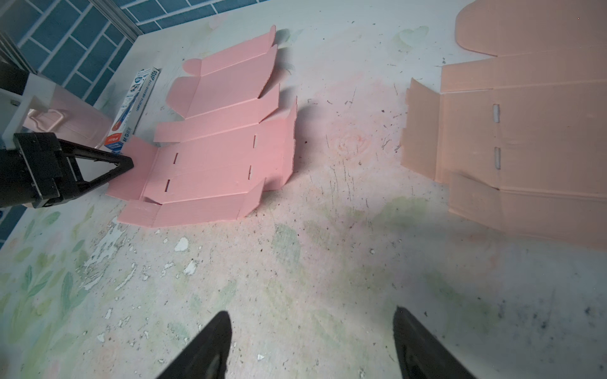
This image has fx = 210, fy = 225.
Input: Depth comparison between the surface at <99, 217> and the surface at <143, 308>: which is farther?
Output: The surface at <99, 217>
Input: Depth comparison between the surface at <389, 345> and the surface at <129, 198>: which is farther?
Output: The surface at <129, 198>
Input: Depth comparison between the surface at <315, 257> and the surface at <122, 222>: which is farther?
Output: The surface at <122, 222>
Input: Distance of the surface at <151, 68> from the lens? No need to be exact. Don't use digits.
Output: Eighteen inches
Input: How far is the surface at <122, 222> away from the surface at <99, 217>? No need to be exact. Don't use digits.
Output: Four inches
